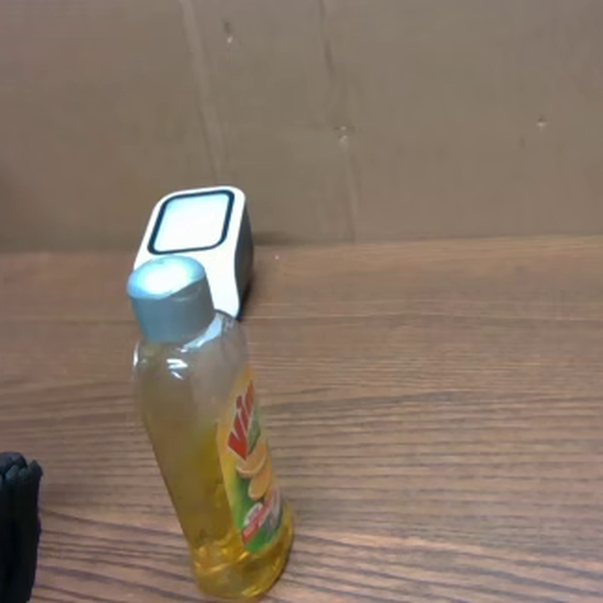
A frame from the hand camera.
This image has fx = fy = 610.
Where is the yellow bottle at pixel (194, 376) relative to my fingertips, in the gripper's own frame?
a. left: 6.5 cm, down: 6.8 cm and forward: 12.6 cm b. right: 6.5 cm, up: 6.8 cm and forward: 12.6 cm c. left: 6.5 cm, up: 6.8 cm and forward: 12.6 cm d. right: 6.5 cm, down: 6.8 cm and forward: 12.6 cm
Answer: a
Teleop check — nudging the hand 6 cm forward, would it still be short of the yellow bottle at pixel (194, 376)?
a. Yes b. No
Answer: a
